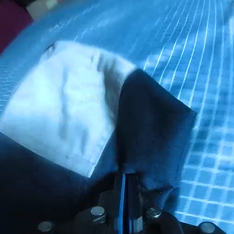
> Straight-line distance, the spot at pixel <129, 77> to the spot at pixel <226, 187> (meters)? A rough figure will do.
The actual distance between the spot at pixel <129, 77> and the spot at pixel <226, 187> is close to 0.13 m.
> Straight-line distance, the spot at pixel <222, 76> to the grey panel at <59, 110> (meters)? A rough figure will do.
The actual distance between the spot at pixel <222, 76> and the grey panel at <59, 110> is close to 0.17 m.
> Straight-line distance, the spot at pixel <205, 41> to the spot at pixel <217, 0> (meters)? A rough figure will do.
The actual distance between the spot at pixel <205, 41> and the spot at pixel <217, 0> is close to 0.18 m.
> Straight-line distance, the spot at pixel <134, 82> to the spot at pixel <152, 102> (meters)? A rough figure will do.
The actual distance between the spot at pixel <134, 82> and the spot at pixel <152, 102> is close to 0.03 m.
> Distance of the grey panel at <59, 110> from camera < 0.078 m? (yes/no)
No.
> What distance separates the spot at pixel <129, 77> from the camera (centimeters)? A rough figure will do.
Measured from the camera, the spot at pixel <129, 77> is 16 cm away.
